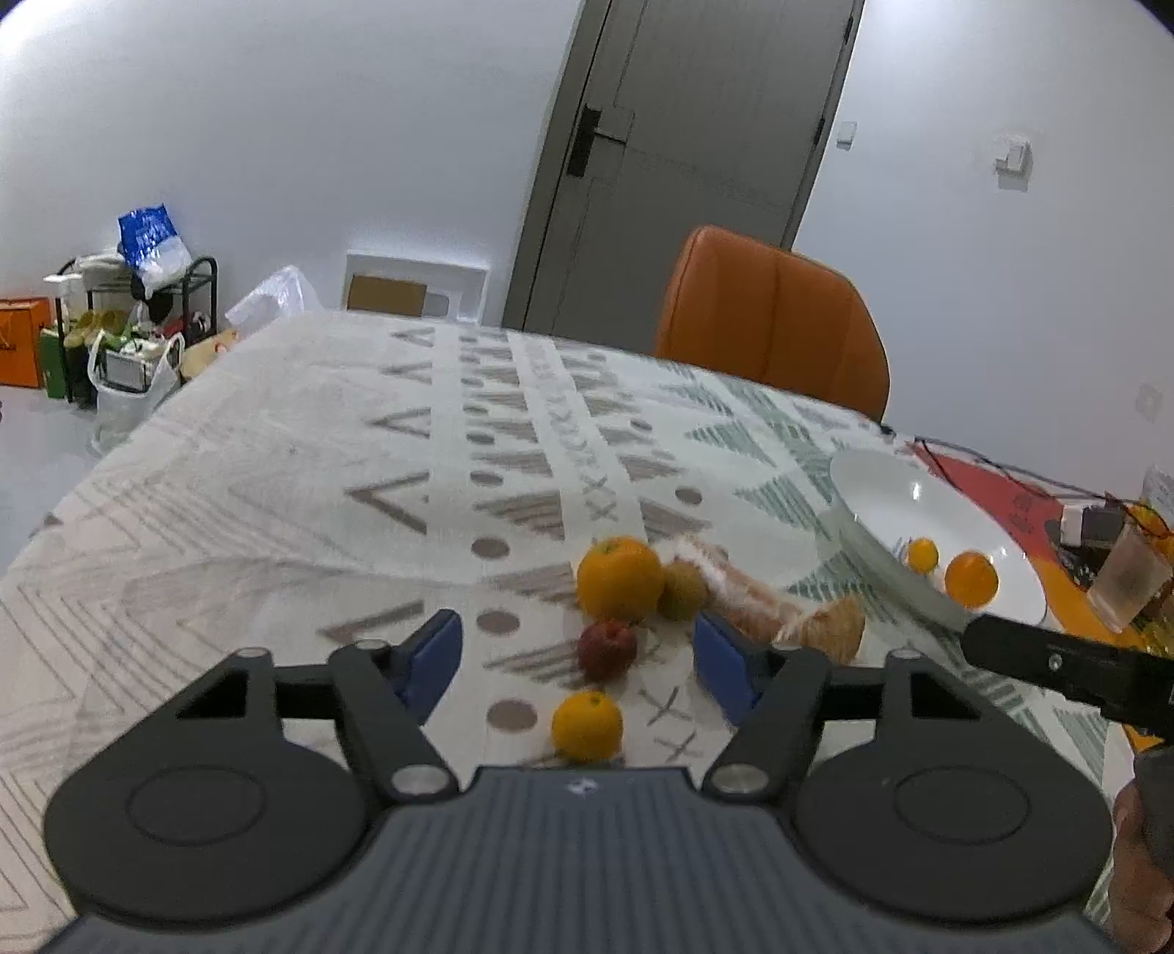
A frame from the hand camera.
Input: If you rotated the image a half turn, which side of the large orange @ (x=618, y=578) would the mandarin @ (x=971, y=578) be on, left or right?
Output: left
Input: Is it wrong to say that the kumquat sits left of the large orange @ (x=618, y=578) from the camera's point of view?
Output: yes
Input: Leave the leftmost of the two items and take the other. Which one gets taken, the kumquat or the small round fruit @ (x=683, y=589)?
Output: the kumquat
